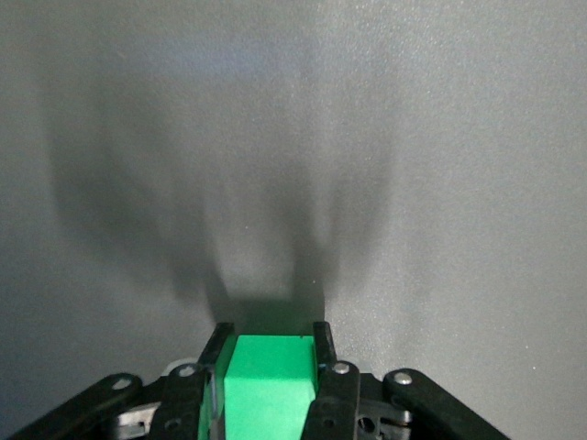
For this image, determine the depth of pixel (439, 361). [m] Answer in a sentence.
The z-distance from the camera to pixel (439, 361) is 0.170 metres.
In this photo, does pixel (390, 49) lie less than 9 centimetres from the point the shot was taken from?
no
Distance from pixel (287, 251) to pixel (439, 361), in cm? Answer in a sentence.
The distance of pixel (439, 361) from pixel (287, 251) is about 9.2 centimetres.
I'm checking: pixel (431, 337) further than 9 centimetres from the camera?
yes
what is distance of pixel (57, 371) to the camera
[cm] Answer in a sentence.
Pixel (57, 371) has a depth from the camera of 17.2 centimetres.
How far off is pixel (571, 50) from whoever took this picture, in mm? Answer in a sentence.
The camera sees pixel (571, 50) at a depth of 135 millimetres.
